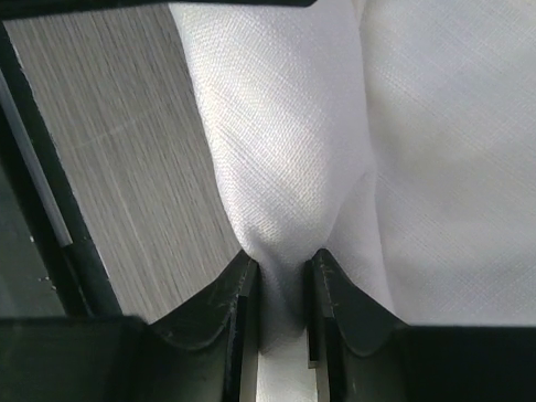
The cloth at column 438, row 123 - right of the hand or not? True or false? True
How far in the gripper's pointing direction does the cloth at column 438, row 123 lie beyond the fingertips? 0.024 metres
